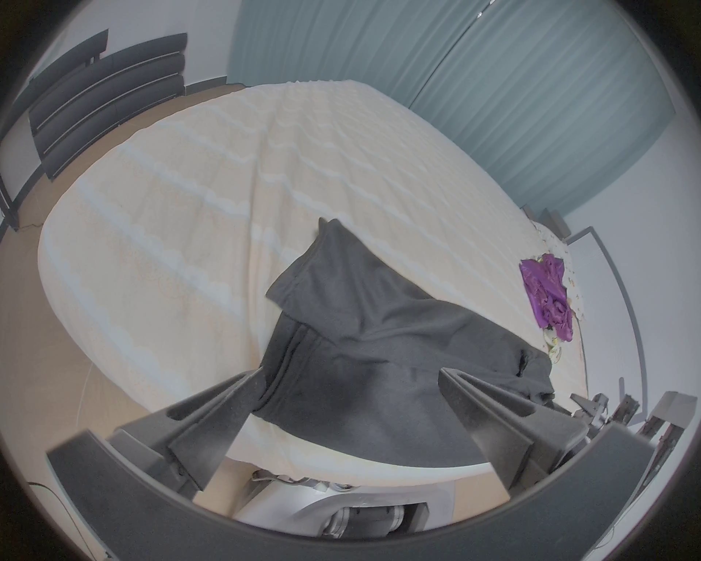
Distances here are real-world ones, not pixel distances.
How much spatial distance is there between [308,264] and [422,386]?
0.545ft

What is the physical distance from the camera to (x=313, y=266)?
17.5 cm

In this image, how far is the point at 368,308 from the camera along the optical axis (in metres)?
0.180

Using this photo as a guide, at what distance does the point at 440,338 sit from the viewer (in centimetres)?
20.2

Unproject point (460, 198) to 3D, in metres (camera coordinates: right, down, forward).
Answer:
(0.299, -0.221, 0.440)

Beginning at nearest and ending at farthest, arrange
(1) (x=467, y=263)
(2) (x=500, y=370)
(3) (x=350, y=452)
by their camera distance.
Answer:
(3) (x=350, y=452) < (2) (x=500, y=370) < (1) (x=467, y=263)

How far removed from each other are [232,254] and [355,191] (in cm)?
18.5

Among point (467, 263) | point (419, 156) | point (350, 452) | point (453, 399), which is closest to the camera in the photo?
point (453, 399)

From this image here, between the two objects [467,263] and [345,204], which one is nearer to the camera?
[345,204]

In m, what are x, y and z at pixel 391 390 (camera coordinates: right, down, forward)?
(0.038, 0.100, 0.155)

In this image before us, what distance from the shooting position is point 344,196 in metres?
0.239

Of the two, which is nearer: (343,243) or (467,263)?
(343,243)

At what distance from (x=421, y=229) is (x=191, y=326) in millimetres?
310

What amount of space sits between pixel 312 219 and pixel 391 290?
11.6cm

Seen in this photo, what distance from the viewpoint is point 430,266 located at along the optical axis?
10.04 inches

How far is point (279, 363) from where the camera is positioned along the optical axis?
128 mm

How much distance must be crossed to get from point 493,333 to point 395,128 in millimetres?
629

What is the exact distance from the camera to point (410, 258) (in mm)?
245

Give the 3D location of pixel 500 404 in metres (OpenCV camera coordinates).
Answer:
(0.055, 0.045, 0.049)

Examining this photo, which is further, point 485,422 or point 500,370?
point 500,370

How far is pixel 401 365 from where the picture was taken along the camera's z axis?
0.171 m

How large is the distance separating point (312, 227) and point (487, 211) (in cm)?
61.1

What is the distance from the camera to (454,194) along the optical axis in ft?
1.408
